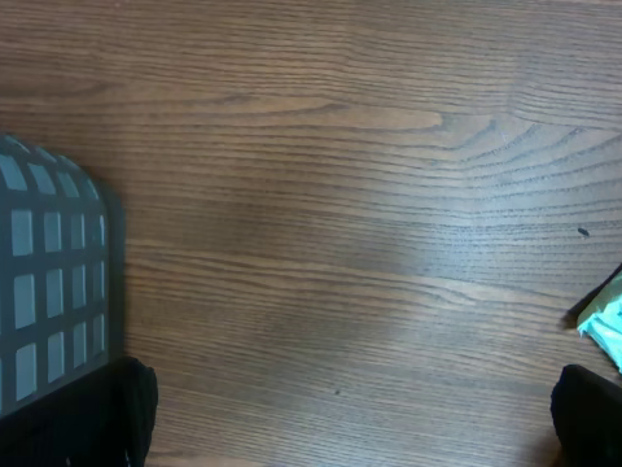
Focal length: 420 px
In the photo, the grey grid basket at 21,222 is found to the left of the gripper.
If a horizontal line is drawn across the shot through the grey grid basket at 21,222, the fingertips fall below it.
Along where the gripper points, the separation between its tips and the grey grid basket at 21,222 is 12.1 cm.
